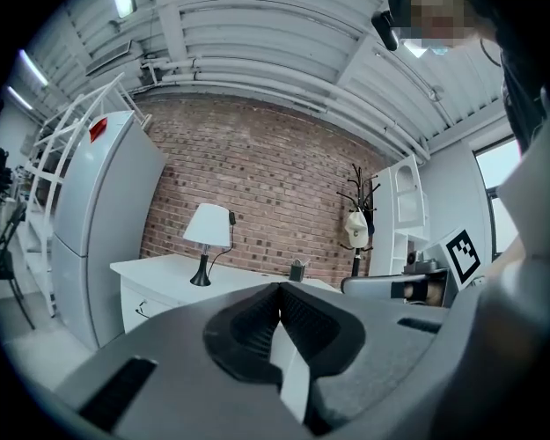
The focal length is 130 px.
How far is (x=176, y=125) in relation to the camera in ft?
3.39

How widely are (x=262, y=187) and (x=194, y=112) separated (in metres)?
1.19

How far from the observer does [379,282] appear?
0.421 feet

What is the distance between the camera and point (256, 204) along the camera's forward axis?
3.579 feet

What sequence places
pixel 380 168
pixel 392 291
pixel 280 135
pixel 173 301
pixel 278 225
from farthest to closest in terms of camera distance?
pixel 380 168 → pixel 280 135 → pixel 278 225 → pixel 173 301 → pixel 392 291

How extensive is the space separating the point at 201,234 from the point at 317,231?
37.21 inches

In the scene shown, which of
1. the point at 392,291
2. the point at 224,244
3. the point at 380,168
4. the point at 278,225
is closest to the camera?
the point at 392,291

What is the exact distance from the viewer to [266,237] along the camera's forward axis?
3.512ft

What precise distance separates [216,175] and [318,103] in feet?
4.48

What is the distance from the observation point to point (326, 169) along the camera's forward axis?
1274 mm

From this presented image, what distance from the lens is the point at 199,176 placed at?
3.374 ft

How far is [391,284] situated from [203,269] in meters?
0.66

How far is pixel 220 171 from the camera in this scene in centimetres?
106.9

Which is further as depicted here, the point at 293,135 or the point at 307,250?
the point at 293,135

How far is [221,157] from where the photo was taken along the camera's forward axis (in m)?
1.08

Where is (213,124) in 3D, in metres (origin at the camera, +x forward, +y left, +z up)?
(1.111, 0.628, 0.968)

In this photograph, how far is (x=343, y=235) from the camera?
121.1 cm

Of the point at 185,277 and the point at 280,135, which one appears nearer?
the point at 185,277

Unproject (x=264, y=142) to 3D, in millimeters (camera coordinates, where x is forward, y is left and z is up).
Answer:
(1182, 104, 757)

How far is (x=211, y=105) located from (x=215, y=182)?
1.00 metres

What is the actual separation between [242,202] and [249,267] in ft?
1.73

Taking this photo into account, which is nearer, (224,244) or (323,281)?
(224,244)

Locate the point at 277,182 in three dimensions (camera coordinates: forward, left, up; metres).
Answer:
(1.150, -0.023, 0.331)
